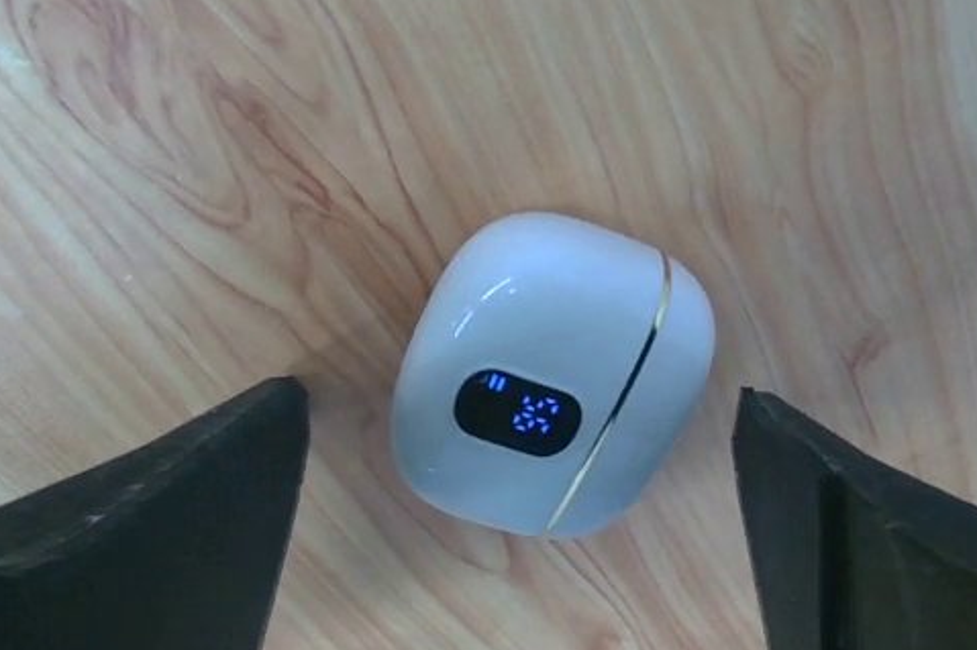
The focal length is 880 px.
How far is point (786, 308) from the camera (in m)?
0.153
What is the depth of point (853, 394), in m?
0.163
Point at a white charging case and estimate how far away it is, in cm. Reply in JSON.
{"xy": [561, 347], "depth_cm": 12.6}
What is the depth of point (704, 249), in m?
0.147
